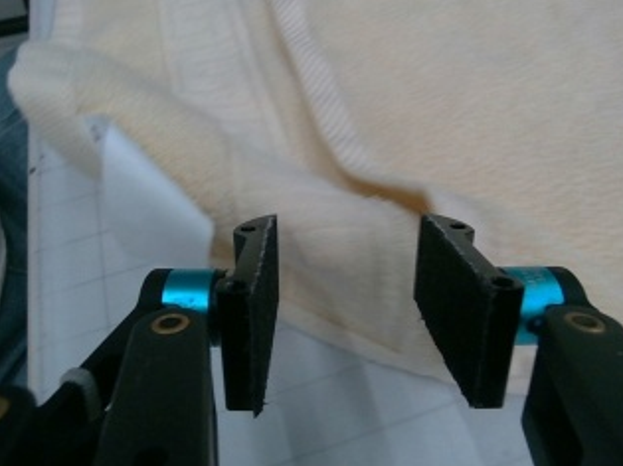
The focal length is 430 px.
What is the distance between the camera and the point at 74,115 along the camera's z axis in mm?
162

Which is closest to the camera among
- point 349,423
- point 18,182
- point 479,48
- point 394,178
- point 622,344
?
point 622,344

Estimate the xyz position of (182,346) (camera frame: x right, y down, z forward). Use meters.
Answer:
(-0.019, 0.017, 0.063)

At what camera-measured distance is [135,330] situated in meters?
0.066

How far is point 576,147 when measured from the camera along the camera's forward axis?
170mm

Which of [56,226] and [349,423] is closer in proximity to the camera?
[349,423]

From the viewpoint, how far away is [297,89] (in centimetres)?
19.6

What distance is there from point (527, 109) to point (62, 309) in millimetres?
197

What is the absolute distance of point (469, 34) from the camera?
204mm

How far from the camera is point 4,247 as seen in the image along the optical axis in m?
0.241

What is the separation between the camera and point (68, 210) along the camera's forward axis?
16.8cm

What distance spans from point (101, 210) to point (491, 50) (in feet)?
0.604

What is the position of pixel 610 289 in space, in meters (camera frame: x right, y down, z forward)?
(0.098, 0.018, 0.142)

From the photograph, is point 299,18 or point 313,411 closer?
point 313,411

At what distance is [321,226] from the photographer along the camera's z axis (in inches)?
5.34

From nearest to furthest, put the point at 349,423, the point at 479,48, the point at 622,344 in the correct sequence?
the point at 622,344 → the point at 349,423 → the point at 479,48

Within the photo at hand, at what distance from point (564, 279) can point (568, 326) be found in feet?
0.055

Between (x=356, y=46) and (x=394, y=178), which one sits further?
(x=356, y=46)

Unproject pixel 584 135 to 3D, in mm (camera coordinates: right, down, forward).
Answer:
(109, -39, 173)

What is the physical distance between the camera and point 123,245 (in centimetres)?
15.7

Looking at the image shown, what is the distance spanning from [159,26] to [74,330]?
0.161m

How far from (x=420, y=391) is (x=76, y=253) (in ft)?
0.430
